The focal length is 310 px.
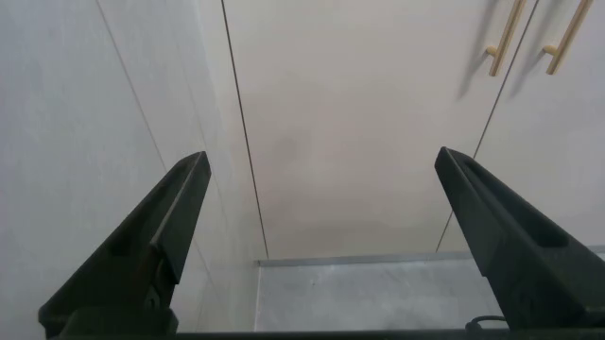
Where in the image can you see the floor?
[360,293]

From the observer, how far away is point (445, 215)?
0.67 meters

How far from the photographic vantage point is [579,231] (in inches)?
29.06
